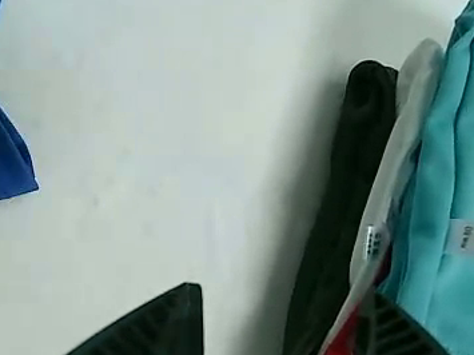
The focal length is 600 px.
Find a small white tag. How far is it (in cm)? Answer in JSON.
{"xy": [467, 235], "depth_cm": 21.6}
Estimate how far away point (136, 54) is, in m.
0.269
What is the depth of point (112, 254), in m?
0.259
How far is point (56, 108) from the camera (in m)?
0.258
